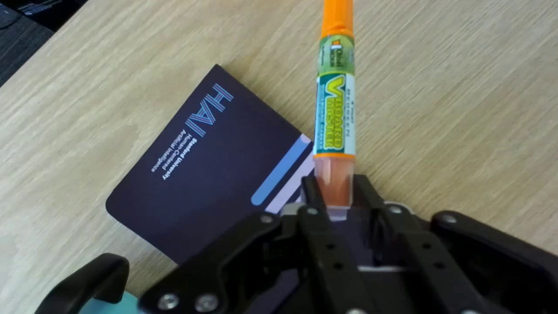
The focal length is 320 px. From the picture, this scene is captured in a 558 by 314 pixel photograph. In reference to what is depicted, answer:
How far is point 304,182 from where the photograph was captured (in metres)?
0.162

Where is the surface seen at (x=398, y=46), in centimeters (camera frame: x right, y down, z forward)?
(9.0, -8.5, 24.2)

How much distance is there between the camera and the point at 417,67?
0.797 feet

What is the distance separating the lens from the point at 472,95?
0.804 feet

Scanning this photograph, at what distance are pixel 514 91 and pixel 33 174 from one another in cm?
36.8

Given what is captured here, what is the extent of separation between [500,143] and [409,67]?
93 mm

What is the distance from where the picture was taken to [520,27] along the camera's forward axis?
0.800ft

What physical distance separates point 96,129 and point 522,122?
1.063 ft

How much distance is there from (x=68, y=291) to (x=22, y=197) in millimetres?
115

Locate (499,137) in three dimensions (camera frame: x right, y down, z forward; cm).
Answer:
(17.0, -1.6, 24.7)

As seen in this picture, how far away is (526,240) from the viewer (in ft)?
0.826

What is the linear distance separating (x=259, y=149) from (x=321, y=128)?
0.238 feet

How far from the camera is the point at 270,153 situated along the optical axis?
231 millimetres

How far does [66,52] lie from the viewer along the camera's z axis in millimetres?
234

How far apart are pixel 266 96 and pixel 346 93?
8.6 centimetres

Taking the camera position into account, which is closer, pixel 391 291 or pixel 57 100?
pixel 391 291

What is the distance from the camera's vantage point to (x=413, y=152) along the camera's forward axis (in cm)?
24.6

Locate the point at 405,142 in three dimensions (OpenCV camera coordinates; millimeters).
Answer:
(97, -12, 245)

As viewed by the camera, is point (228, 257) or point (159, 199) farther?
point (159, 199)

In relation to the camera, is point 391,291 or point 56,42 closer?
point 391,291

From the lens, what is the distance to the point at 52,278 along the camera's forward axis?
0.242 meters
